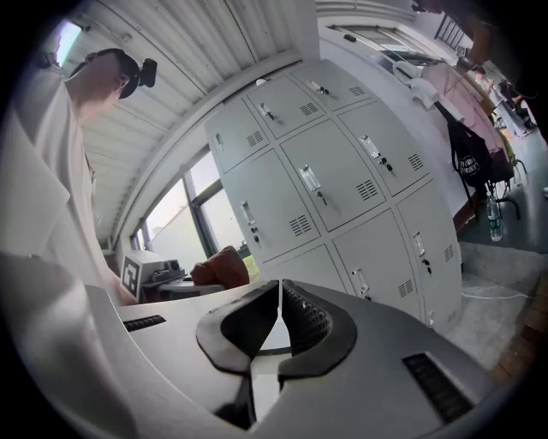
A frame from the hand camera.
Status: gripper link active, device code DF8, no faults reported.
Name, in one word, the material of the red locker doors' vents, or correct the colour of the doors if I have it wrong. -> Grey
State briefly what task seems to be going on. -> Handling a gripper device near lockers
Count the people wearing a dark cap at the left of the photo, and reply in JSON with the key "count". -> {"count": 1}
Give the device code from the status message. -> The device code is DF8.
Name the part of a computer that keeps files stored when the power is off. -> The storage drive
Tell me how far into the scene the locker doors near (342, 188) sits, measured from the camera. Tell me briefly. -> The z-distance from the camera to the locker doors near (342, 188) is 444mm.
